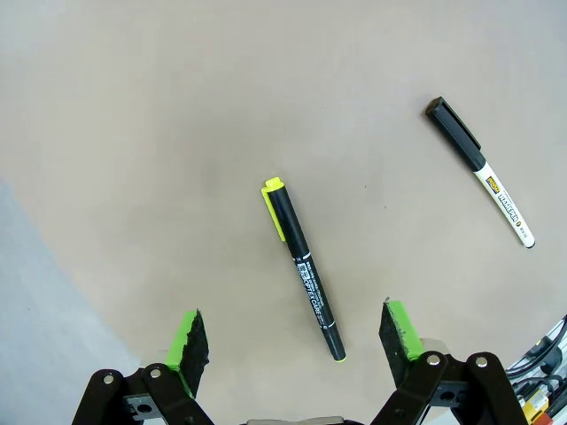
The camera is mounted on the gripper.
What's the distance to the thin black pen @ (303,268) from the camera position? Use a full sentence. The thin black pen @ (303,268) lies at roughly 18.5 cm from the camera.
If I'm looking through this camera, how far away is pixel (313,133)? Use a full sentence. Along the camera's viewing axis, pixel (313,133) is 17.5 cm out.
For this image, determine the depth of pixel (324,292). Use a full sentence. The estimated depth of pixel (324,292) from the camera is 19.4 cm.
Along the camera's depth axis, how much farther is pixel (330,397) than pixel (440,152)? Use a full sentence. Pixel (330,397) is farther from the camera than pixel (440,152) by 4.6 cm.
